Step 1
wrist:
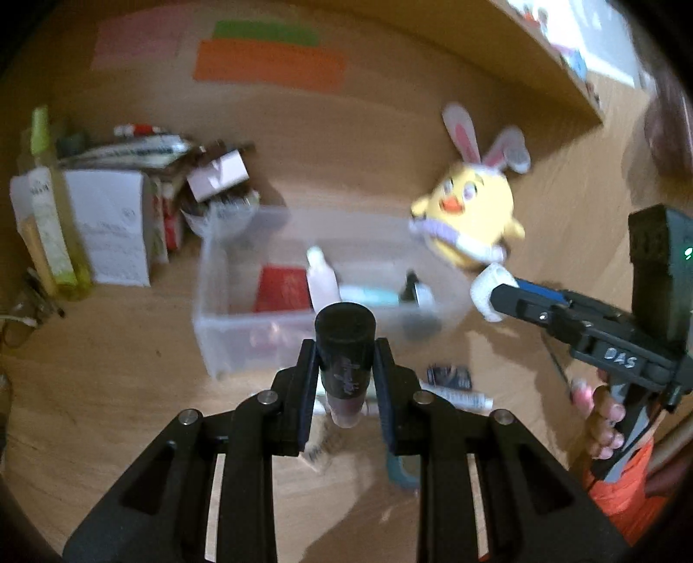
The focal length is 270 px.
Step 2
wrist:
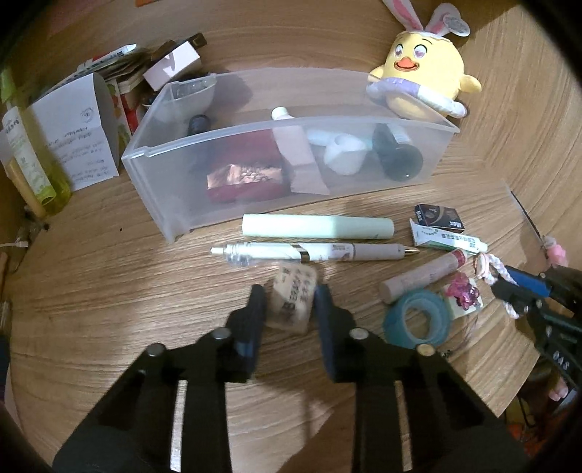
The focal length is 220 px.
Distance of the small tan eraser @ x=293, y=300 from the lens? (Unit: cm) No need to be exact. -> roughly 12 centimetres
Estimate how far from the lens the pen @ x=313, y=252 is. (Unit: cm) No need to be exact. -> roughly 14 centimetres
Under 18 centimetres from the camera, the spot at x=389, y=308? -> yes
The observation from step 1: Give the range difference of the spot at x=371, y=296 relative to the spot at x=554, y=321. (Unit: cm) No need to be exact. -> roughly 17 centimetres
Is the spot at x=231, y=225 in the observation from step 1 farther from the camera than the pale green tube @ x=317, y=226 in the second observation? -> yes
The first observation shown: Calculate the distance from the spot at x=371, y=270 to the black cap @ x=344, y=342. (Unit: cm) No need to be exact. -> roughly 27 centimetres
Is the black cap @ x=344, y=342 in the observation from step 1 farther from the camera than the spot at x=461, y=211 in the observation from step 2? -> no
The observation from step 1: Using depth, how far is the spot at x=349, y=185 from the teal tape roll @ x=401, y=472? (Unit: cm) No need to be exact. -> roughly 40 centimetres
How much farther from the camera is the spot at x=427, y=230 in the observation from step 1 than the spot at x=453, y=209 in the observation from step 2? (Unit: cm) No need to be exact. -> 21 centimetres
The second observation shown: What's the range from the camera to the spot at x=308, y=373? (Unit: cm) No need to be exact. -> roughly 10 centimetres
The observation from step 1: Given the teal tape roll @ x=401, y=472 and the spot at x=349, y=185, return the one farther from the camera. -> the spot at x=349, y=185
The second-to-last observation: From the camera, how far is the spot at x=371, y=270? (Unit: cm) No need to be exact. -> roughly 37 centimetres
